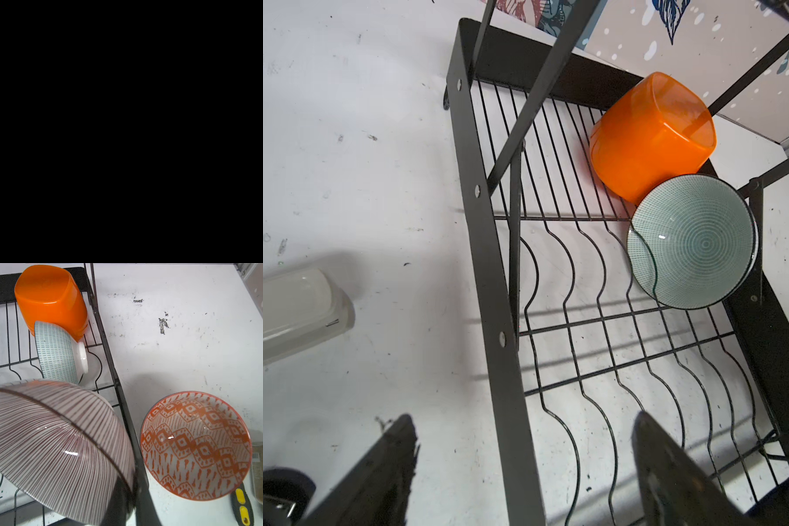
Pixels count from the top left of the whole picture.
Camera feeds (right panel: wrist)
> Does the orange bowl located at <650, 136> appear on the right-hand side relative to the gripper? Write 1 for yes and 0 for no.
1
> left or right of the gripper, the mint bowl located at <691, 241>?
Going by the photo, right.
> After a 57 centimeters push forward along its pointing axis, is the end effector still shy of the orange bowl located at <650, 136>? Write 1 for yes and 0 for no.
0
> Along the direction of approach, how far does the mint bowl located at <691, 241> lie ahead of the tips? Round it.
19 centimeters.
